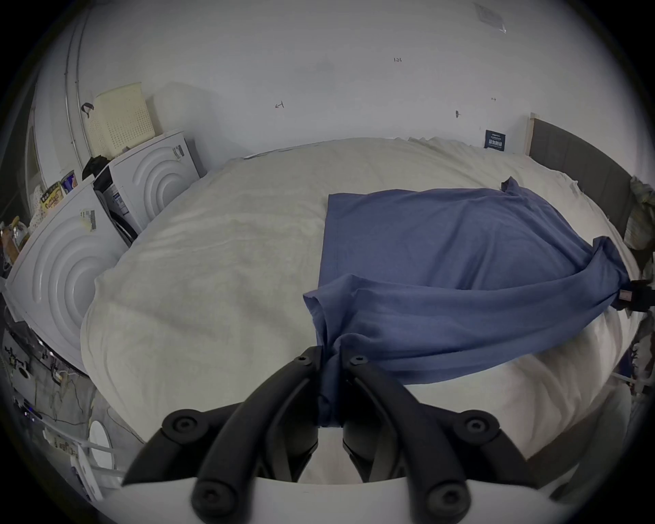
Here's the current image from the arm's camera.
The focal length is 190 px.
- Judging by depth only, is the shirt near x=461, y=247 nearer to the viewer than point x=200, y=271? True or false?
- True.
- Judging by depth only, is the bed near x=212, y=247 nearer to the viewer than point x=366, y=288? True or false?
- False.
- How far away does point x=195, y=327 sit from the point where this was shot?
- 21.1 cm.
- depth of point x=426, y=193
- 31.7 cm.
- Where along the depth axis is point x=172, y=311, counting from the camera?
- 23.3 cm.
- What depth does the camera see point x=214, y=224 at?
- 38.3 cm.
